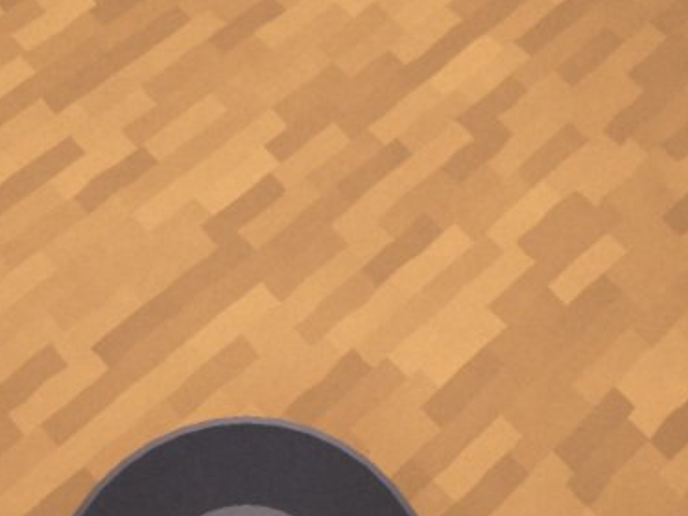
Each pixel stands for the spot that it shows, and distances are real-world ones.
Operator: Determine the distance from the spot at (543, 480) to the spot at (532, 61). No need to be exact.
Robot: Roughly 222 millimetres
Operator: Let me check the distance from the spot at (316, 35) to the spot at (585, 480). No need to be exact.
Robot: Roughly 261 millimetres
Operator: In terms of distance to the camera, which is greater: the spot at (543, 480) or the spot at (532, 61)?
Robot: The spot at (532, 61)
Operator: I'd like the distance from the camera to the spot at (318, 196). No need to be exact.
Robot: Roughly 390 millimetres
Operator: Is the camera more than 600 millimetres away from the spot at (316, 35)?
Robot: No
